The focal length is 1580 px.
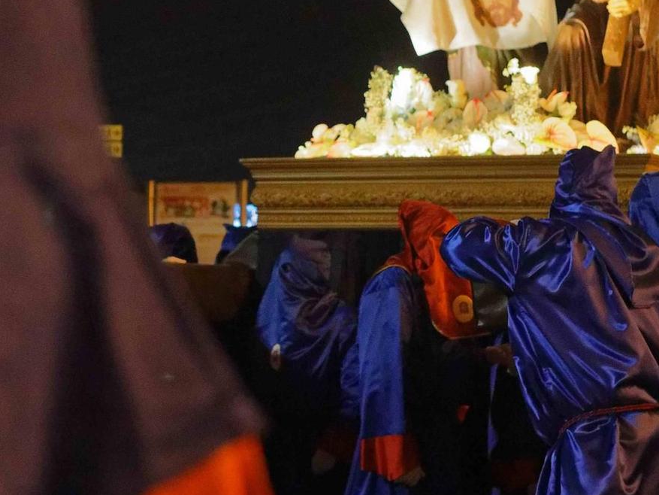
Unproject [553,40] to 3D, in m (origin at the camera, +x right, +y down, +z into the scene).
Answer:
(1.24, -1.14, 8.78)

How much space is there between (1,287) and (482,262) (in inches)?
157

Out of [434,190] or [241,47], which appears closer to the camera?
[434,190]

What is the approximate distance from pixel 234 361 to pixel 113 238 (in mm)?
5707

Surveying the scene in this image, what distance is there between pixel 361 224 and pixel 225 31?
7.18 metres

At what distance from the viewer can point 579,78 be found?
8679mm

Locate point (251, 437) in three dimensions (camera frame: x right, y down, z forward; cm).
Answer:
(-8, 20, 169)

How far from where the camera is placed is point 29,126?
1.43 meters

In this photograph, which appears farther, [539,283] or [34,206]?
[539,283]

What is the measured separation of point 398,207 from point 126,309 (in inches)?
273

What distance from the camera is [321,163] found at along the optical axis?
28.1ft

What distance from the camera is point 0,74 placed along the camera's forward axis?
1.42 meters

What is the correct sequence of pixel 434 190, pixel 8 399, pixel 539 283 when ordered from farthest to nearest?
pixel 434 190 → pixel 539 283 → pixel 8 399

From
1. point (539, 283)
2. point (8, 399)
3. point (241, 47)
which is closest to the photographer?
point (8, 399)

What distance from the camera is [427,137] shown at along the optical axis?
859 centimetres

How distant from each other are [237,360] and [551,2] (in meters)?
3.10

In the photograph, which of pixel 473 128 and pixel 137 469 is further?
pixel 473 128

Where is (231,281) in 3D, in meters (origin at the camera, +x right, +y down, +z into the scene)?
(-0.45, 0.16, 7.26)

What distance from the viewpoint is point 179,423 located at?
1536 millimetres

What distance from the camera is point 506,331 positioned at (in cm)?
669

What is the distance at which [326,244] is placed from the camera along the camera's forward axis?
740 centimetres

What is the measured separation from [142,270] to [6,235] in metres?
0.19

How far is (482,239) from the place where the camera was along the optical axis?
5.25 m
